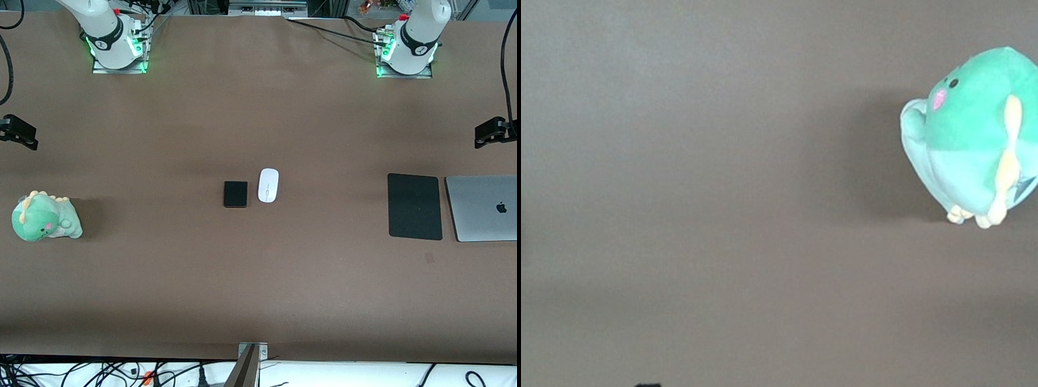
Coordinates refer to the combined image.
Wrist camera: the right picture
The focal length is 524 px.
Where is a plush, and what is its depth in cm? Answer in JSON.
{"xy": [984, 139], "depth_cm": 37.5}
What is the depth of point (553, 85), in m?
0.540
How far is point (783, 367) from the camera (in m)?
0.591
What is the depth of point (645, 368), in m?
0.592
